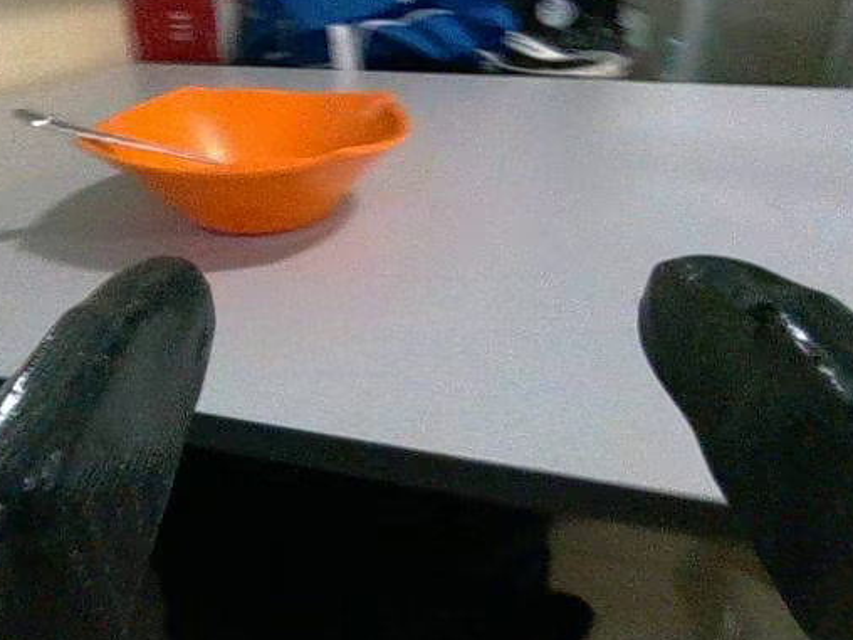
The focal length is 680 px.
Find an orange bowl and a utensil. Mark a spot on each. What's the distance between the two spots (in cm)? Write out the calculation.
Orange bowl: pixel (261, 152), depth ≈ 45.8 cm
Utensil: pixel (93, 135), depth ≈ 37.0 cm
Offset across the image ≈ 7.7 cm
Depth offset = 45.8 − 37.0 = 8.8 cm
Distance = √(offset across the image² + depth offset²) = √(7.7² + 8.8²) = 11.7 cm
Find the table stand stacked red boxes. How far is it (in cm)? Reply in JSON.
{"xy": [188, 0], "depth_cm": 95.5}
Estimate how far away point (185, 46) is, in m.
0.979
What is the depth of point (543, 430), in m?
0.230
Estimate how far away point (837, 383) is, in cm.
6.5
